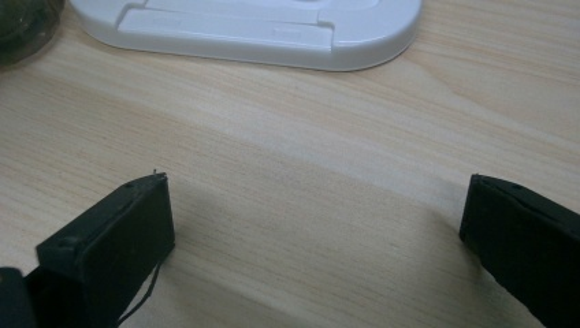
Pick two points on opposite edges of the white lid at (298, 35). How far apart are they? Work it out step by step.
Actual size ≈ 14.6 cm
Opposite edges: (92, 35), (415, 35)
Size in pixels = 415 − 92 = 323 px
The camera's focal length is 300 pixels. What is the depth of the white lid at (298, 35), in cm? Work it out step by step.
Depth = focal length × actual size ÷ size in pixels = 300 × 14.6 ÷ 323 = 13.6 cm
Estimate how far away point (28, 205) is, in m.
0.10
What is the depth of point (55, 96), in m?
0.13
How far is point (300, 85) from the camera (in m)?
0.13
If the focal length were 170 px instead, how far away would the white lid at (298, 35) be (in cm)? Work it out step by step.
Depth = focal length × actual size ÷ size in pixels = 170 × 14.6 ÷ 323 = 7.7 cm
